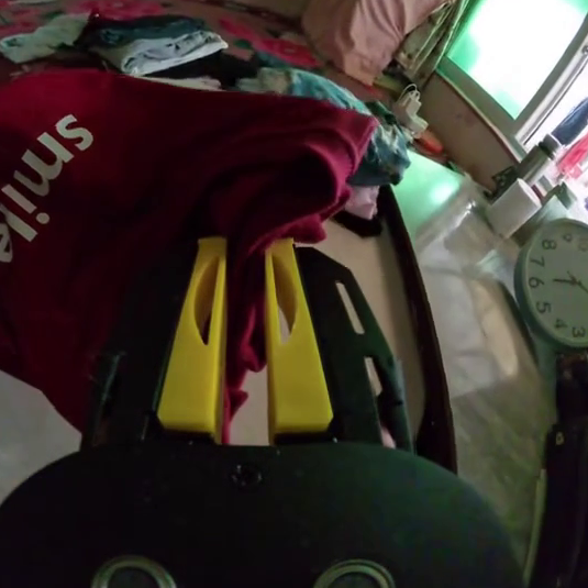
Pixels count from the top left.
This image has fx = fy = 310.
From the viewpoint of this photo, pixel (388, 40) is 1126 millimeters away.
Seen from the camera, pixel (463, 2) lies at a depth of 966 millimeters.
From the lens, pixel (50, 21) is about 640 millimeters away.
